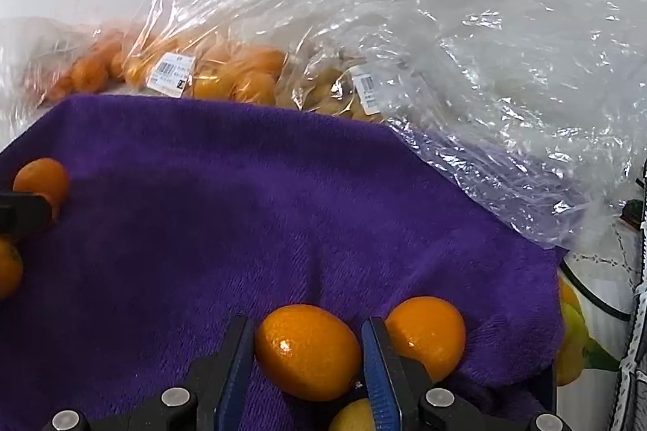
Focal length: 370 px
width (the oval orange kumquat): 35 mm.
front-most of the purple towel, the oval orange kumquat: The oval orange kumquat.
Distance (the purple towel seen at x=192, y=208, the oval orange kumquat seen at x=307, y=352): 119 mm.
